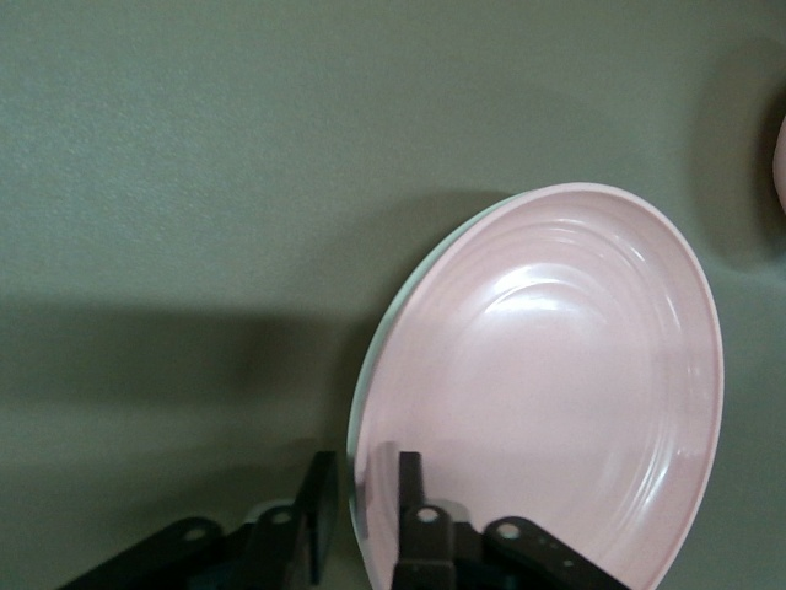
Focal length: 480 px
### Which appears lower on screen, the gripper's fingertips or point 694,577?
Point 694,577 is lower in the image.

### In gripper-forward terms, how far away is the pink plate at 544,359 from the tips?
Still 4 centimeters.

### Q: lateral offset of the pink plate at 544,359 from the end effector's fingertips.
Roughly 7 centimeters right for the pink plate at 544,359.

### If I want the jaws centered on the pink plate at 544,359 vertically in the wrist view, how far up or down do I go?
3 centimeters up in the wrist view.

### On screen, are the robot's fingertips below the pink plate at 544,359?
Yes.

